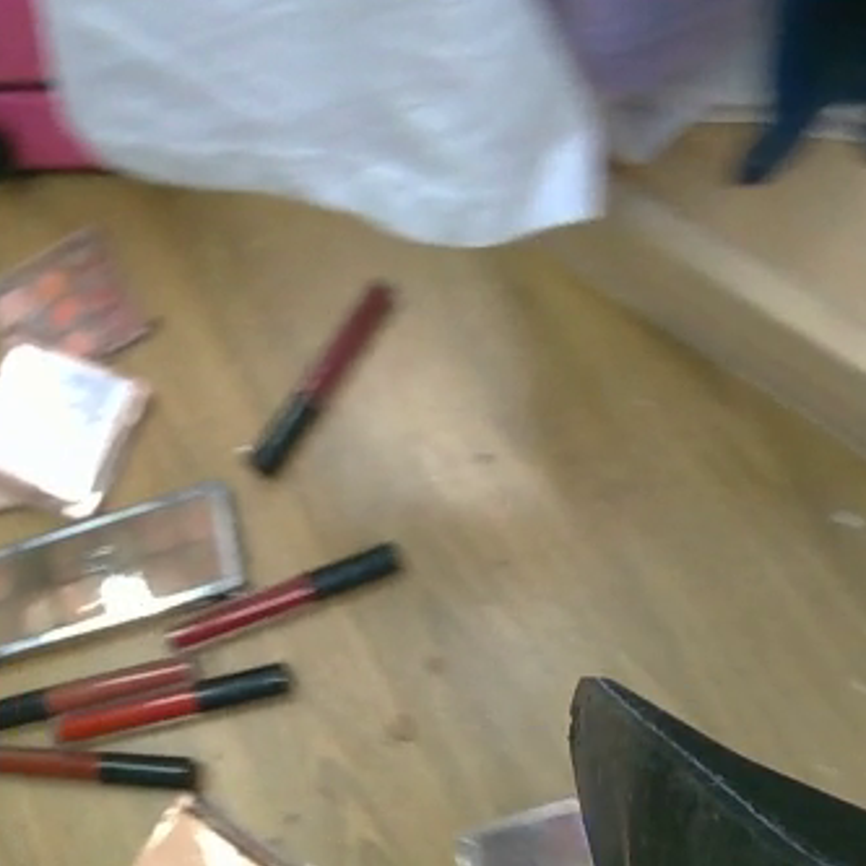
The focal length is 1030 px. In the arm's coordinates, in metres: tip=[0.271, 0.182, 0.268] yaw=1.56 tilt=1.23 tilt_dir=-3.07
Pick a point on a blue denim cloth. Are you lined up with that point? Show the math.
Blue denim cloth: at (862, 3)
Going straight down, the gripper lands at: (455, 850)
Gap right in the picture ≈ 0.126 m
Gap up in the picture ≈ 0.172 m
Picture right, in the arm's axes = (cos(yaw), sin(yaw)) = (cos(1.56), sin(1.56)) = (0.011, 1.000)
Picture up, in the arm's axes = (-sin(yaw), cos(yaw)) = (-1.000, 0.011)
Move = gap right × picture right + gap up × picture up = 0.126 × (0.011, 1.000) + 0.172 × (-1.000, 0.011) = (-0.171, 0.128) m
Target = tip + move = (0.271, 0.182) + (-0.171, 0.128) = (0.100, 0.310) m
Distance to move = √((-0.171)² + 0.128²) = 0.214 m
Lined up (within 0.02 m)? 0.214 ≥ 0.02, so no
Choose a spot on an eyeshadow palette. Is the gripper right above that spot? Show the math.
Eyeshadow palette: at (526, 862)
Going straight down, the gripper lands at: (455, 850)
Gap right in the picture ≈ 0.026 m
Gap up in the picture ≈ -0.006 m
Picture right, in the arm's axes = (cos(yaw), sin(yaw)) = (cos(1.56), sin(1.56)) = (0.011, 1.000)
Picture up, in the arm's axes = (-sin(yaw), cos(yaw)) = (-1.000, 0.011)
Move = gap right × picture right + gap up × picture up = 0.026 × (0.011, 1.000) + (-0.006) × (-1.000, 0.011) = (0.006, 0.026) m
Target = tip + move = (0.271, 0.182) + (0.006, 0.026) = (0.277, 0.208) m
Distance to move = √(0.006² + 0.026²) = 0.027 m
Lined up (within 0.02 m)? 0.027 ≥ 0.02, so no
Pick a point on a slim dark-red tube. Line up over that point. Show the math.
Slim dark-red tube: at (224, 617)
Going straight down, the gripper lands at: (455, 850)
Gap right in the picture ≈ -0.088 m
Gap up in the picture ≈ 0.095 m
Picture right, in the arm's axes = (cos(yaw), sin(yaw)) = (cos(1.56), sin(1.56)) = (0.011, 1.000)
Picture up, in the arm's axes = (-sin(yaw), cos(yaw)) = (-1.000, 0.011)
Move = gap right × picture right + gap up × picture up = -0.088 × (0.011, 1.000) + 0.095 × (-1.000, 0.011) = (-0.096, -0.087) m
Target = tip + move = (0.271, 0.182) + (-0.096, -0.087) = (0.175, 0.095) m
Distance to move = √((-0.096)² + (-0.087)²) = 0.130 m
Lined up already (within 0.02 m)? 0.130 ≥ 0.02, so no
